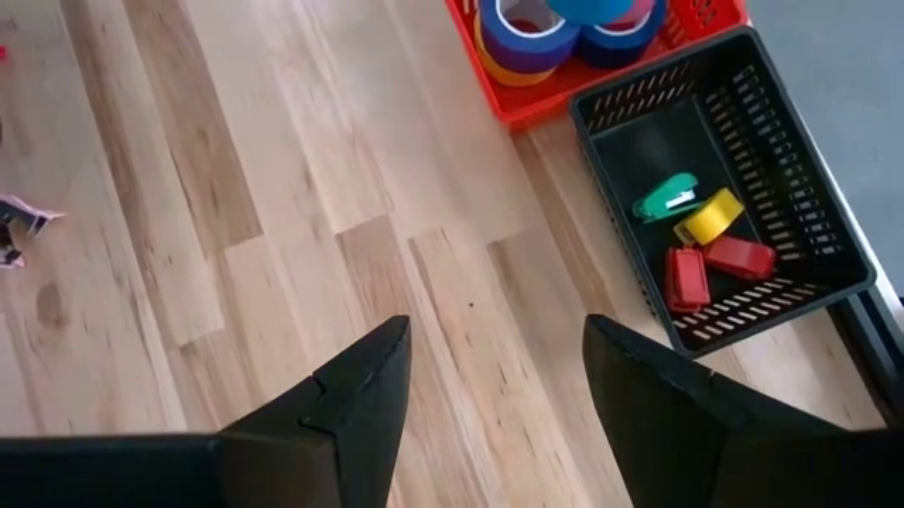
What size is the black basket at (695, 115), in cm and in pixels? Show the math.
Physical size: about 15.4 cm
Edge pixels: (661, 61), (777, 323)
Size in pixels = sqrt((777 - 661)^2 + (323 - 61)^2) = 287 px
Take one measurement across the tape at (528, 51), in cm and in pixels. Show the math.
Physical size: about 5.4 cm
Edge pixels: (483, 36), (577, 36)
Size in pixels = 577 - 483 = 94 px
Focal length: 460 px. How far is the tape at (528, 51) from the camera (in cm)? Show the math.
Distance = focal length * physical size / size in pixels = 460 * 5.4 / 94 = 26.4 cm
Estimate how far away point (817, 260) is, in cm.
25.8
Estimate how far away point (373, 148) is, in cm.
31.1
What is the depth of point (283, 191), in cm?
30.9
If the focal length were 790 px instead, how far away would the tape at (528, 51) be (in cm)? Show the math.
Distance = focal length * physical size / size in pixels = 790 * 5.4 / 94 = 45.4 cm
